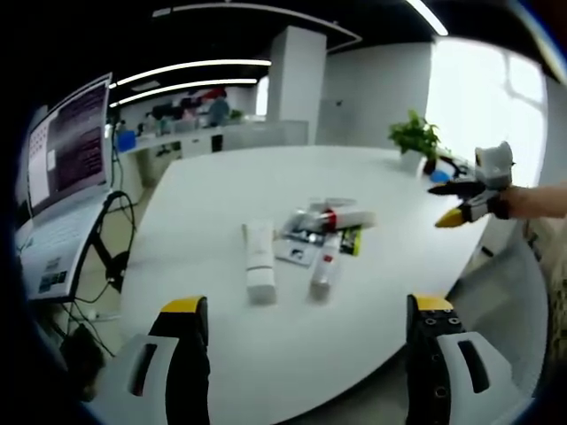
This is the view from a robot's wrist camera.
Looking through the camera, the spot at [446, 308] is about 7.6 cm away.
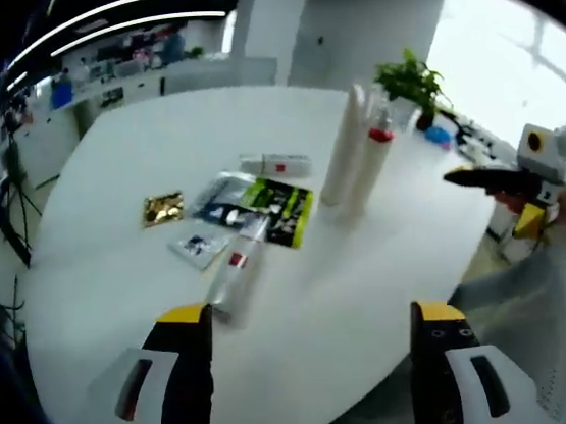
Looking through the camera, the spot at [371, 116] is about 21.1 cm away.
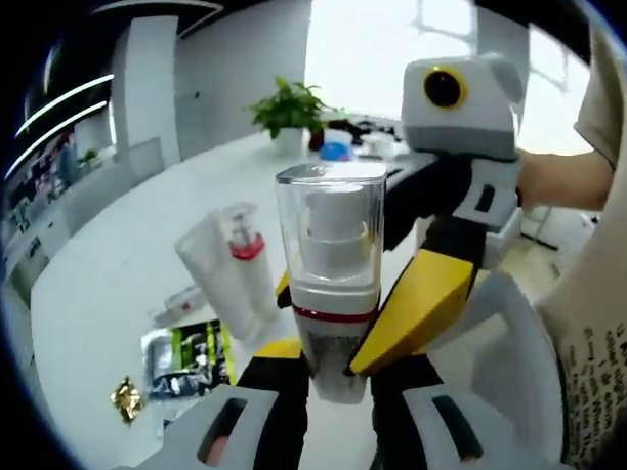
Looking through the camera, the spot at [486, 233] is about 6.3 cm away.
